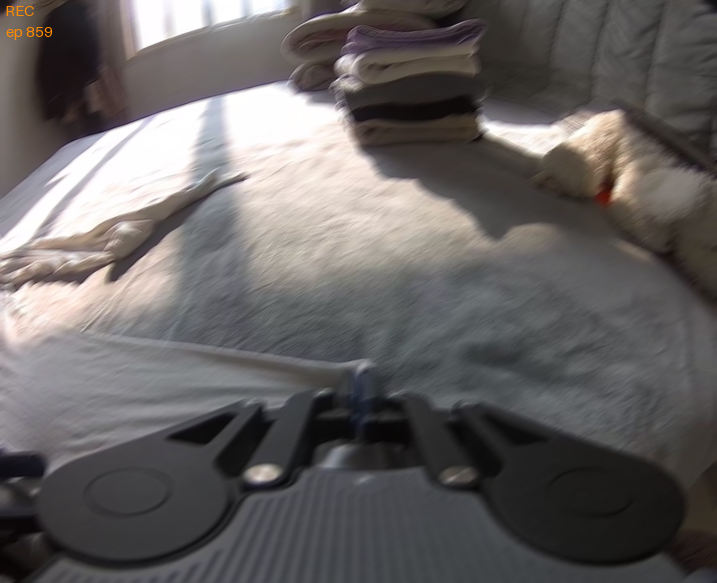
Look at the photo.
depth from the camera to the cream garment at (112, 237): 27 centimetres
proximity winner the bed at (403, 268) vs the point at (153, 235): The bed at (403, 268)
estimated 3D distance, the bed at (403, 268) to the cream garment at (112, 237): 29 centimetres
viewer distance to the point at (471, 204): 28 centimetres
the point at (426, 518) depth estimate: 5 centimetres
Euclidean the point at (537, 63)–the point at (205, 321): 83 centimetres
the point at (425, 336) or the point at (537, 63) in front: The point at (425, 336)
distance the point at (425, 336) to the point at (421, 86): 36 centimetres
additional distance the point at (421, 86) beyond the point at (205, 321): 18 centimetres
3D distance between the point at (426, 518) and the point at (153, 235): 34 centimetres
